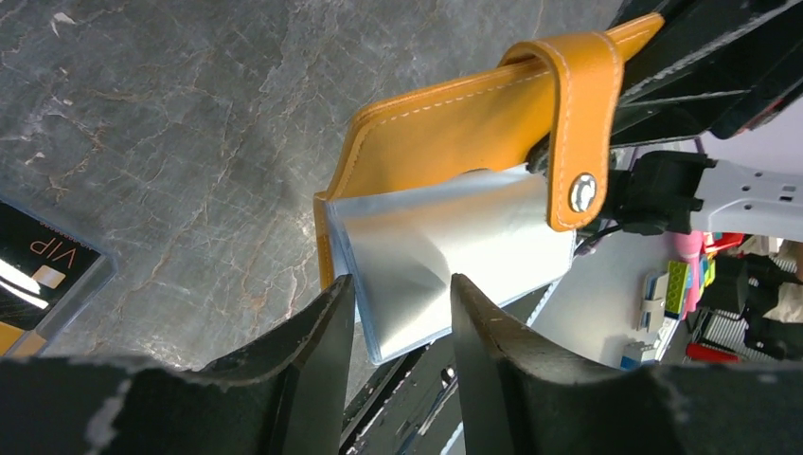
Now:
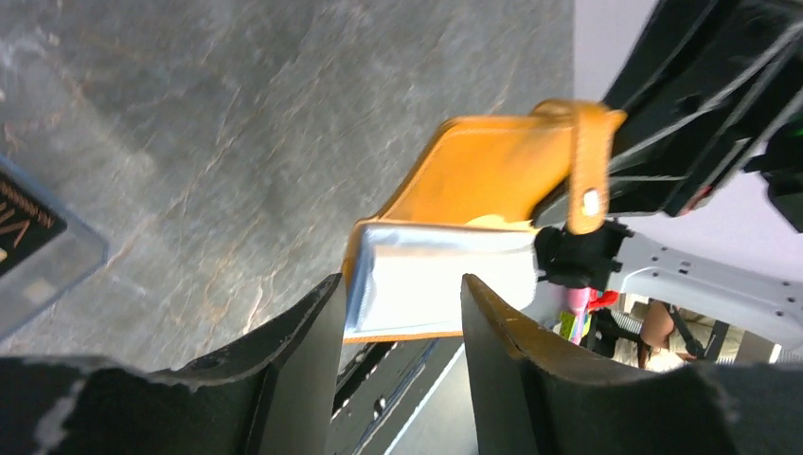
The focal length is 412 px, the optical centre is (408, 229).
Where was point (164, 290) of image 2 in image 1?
[205, 288]
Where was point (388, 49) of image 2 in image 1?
[378, 27]
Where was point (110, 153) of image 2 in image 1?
[133, 182]
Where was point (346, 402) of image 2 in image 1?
[408, 373]
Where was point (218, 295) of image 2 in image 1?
[254, 287]
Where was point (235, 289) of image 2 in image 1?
[269, 280]
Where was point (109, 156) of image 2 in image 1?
[133, 185]
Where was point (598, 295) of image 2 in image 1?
[715, 237]
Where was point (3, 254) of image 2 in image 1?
[61, 274]
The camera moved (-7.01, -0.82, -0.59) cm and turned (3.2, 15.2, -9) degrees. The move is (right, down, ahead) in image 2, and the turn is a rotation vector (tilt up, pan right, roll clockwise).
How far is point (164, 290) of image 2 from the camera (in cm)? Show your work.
In image 1: (205, 288)
Lens distortion: small
Corrected for the turn = (205, 288) rotated by (-3.2, -15.2, 9) degrees = (31, 277)
Parallax in x = 31 - 164 = -133 px
Pixels from centre = 31 - 408 = -377 px
Depth = (focal length * move right - pixels from centre * move ahead) / parallax = (412 * (-7.01) - (-377) * (-0.59)) / (-133) = (-2888.12 - 222.43) / (-133) = -3110.55 / (-133) = 23.4 cm
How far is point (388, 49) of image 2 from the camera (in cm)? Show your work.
In image 1: (378, 27)
Lens distortion: small
Corrected for the turn = (378, 27) rotated by (-3.2, -15.2, 9) degrees = (298, 36)
Parallax in x = 298 - 388 = -90 px
Pixels from centre = 298 - 408 = -110 px
Depth = (focal length * move right - pixels from centre * move ahead) / parallax = (412 * (-7.01) - (-110) * (-0.59)) / (-90) = (-2888.12 - 64.9) / (-90) = -2953.02 / (-90) = 32.8 cm
